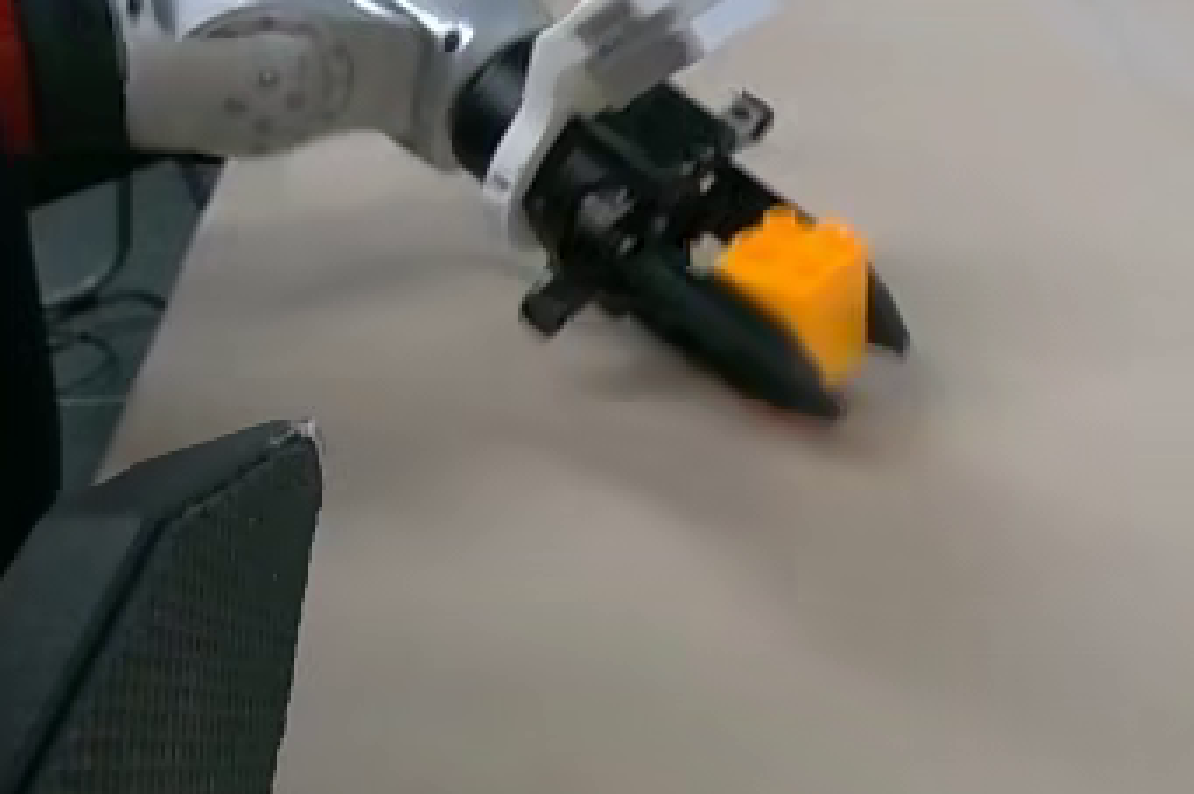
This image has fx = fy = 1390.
Q: gripper aperture needed for the orange-yellow cube?
A: 0.04 meters
